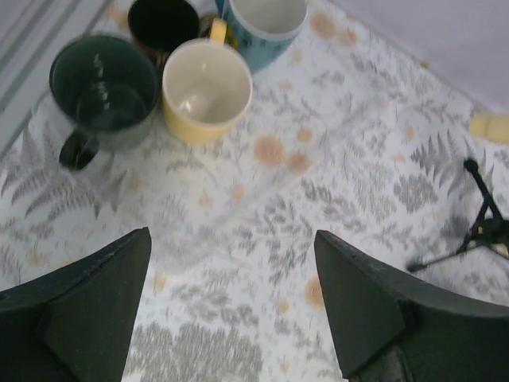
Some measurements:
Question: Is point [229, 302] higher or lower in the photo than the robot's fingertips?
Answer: lower

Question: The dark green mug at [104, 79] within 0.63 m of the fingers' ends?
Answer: yes

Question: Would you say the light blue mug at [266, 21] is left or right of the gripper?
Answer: right

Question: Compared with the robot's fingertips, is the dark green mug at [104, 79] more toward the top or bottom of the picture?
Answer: top

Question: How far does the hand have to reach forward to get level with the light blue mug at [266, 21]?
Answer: 30.7 cm

